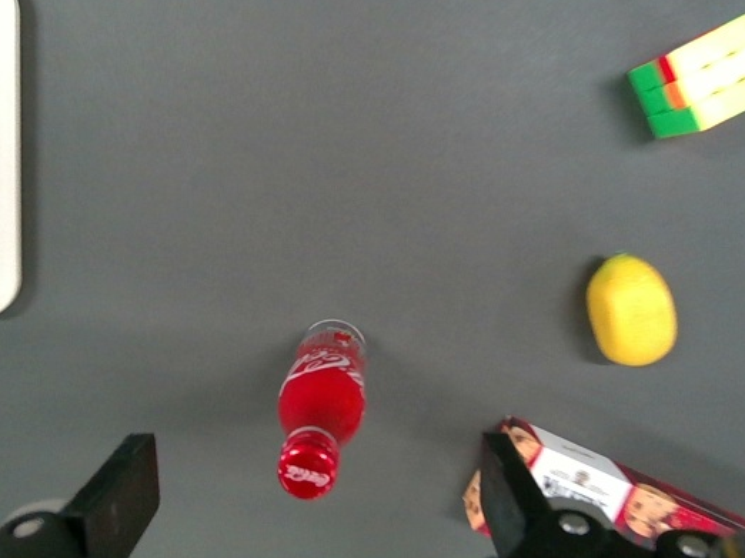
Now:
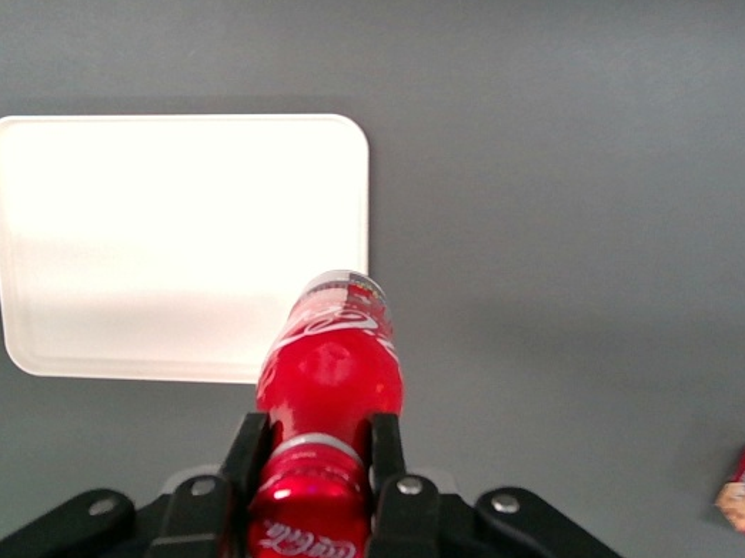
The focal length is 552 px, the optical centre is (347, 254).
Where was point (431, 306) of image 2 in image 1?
[104, 221]
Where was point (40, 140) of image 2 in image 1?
out of view
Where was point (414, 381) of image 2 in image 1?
[84, 320]
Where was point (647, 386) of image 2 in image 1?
[376, 341]
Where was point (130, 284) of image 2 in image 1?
out of view
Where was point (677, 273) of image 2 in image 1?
[410, 196]
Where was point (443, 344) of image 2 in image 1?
[119, 273]
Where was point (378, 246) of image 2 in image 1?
[37, 139]
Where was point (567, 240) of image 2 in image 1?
[273, 145]
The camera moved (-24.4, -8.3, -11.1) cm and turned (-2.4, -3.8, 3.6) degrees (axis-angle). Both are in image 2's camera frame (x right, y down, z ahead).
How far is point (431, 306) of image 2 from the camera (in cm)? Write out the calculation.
Match in image 1: (104, 221)
Lens distortion: small
Without the rotation = (104, 221) rotated by (2.4, 3.8, -3.6) degrees = (144, 213)
Disparity in x = 144 - 431 = -287 px
Pixels from centre = 144 - 347 = -203 px
Depth = (focal length · move right - pixels from centre · move ahead) / disparity = (552 · (-24.4) - (-203) · (-11.1)) / (-287) = (-13468.8 - 2253.3) / (-287) = -15722.1 / (-287) = 54.8 cm
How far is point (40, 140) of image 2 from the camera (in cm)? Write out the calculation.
Match in image 1: out of view, so can't triangulate
Depth by eye ≈ 53.9 cm
